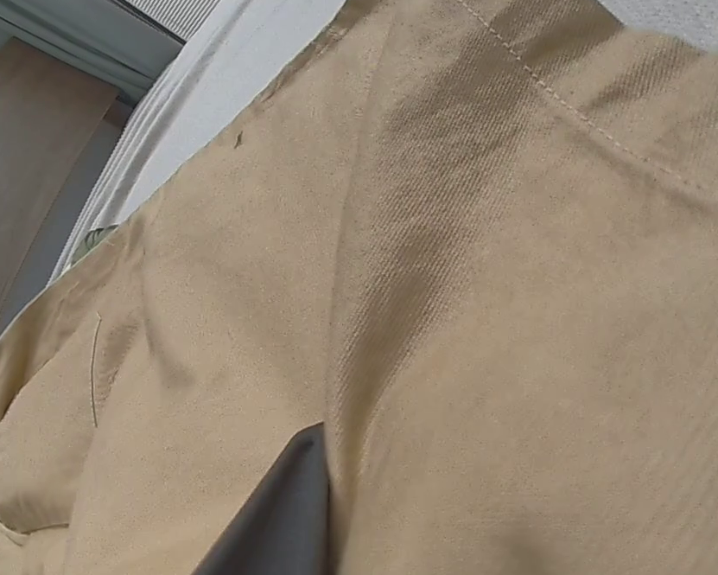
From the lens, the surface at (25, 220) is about 92.0 cm away.
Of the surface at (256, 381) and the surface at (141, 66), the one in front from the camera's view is the surface at (256, 381).
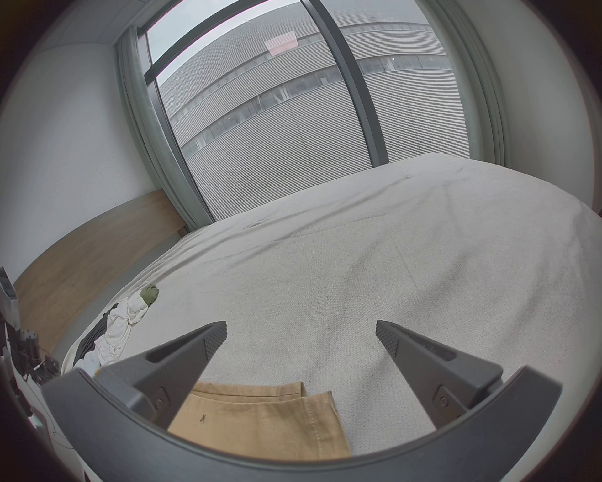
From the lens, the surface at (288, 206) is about 70.6 cm away.
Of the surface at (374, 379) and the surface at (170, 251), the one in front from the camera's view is the surface at (374, 379).
